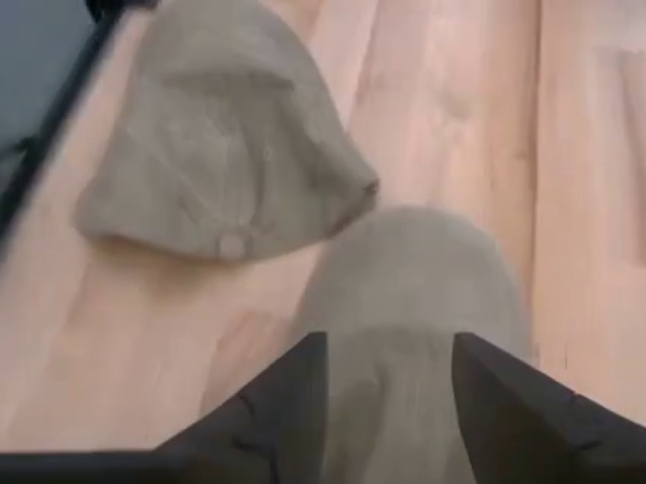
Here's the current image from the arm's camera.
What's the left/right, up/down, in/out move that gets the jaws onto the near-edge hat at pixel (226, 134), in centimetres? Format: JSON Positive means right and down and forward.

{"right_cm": -8.7, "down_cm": -2.9, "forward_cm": 21.6}

